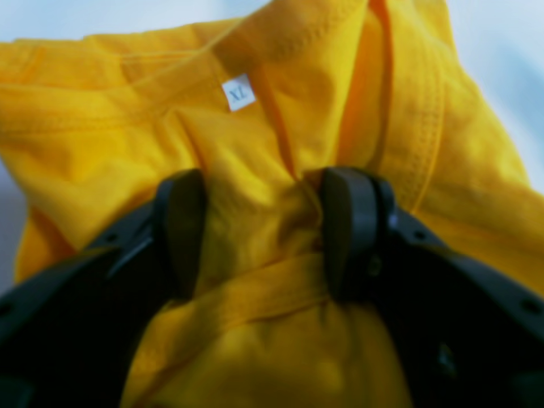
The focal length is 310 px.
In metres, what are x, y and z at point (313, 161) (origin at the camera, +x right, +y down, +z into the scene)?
(0.014, -0.014, 0.105)

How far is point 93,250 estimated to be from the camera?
7.2 cm

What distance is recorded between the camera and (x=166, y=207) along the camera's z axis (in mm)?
82

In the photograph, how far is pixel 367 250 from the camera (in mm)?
80

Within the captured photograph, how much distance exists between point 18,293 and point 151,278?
0.029 m

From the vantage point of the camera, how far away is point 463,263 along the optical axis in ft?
0.213

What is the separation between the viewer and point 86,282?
0.065 metres

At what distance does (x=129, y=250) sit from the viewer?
7.6 centimetres

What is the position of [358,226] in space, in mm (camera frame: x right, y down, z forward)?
(22, 6, 78)

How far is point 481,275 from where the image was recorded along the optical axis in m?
0.061

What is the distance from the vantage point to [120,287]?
0.239 ft
